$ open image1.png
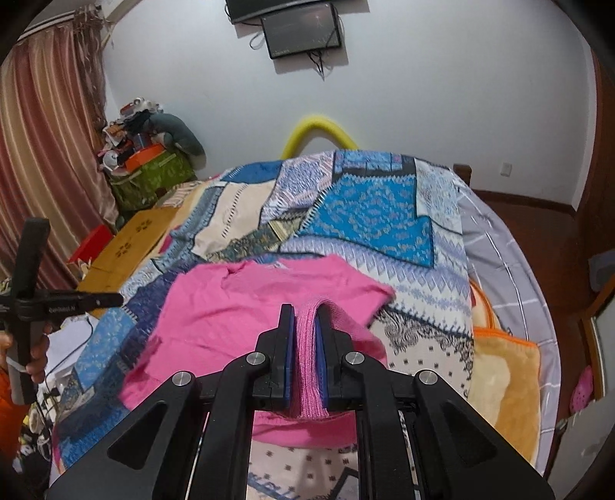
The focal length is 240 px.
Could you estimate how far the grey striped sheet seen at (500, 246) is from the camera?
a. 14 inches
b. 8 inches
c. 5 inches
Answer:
a. 14 inches
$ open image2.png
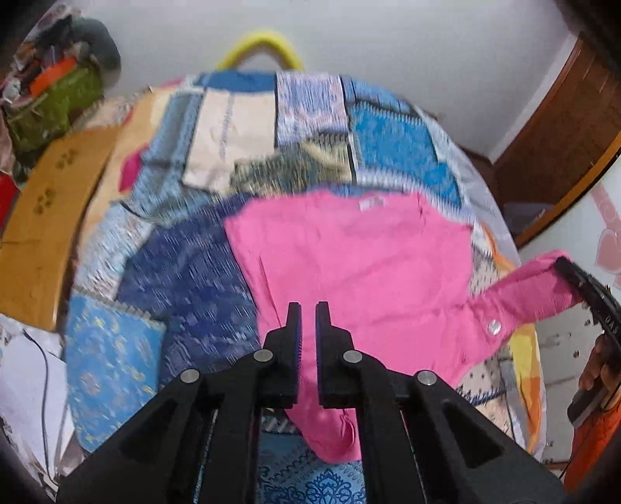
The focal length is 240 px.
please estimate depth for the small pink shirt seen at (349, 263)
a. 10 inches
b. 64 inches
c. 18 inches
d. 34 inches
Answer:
a. 10 inches
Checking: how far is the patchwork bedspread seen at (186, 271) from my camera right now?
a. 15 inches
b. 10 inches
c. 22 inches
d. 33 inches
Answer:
b. 10 inches
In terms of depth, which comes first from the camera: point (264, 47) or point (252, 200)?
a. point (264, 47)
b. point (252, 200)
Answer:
b. point (252, 200)
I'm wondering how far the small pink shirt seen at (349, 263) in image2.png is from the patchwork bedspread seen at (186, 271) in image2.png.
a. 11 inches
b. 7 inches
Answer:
b. 7 inches
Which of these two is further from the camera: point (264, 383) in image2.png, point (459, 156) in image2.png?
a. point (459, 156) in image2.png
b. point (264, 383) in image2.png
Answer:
a. point (459, 156) in image2.png
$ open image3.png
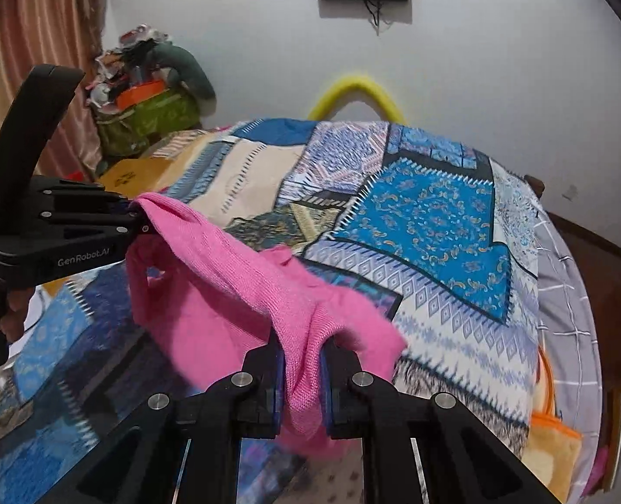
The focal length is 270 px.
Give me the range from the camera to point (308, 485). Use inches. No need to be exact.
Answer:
6 inches.
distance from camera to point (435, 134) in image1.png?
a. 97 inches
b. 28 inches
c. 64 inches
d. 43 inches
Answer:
d. 43 inches
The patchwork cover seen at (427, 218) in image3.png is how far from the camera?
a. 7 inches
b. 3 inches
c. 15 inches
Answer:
c. 15 inches
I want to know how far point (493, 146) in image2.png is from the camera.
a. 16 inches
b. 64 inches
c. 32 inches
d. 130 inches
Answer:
b. 64 inches
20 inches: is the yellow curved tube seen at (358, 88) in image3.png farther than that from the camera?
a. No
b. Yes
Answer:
b. Yes
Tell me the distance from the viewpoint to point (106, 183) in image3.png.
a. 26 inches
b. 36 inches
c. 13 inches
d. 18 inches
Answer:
a. 26 inches
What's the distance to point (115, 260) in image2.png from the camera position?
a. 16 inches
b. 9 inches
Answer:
b. 9 inches
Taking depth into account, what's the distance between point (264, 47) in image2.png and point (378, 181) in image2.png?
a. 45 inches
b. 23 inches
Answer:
a. 45 inches
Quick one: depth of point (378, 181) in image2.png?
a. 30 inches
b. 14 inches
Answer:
b. 14 inches
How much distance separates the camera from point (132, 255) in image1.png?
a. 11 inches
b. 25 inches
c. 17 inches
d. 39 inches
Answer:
b. 25 inches
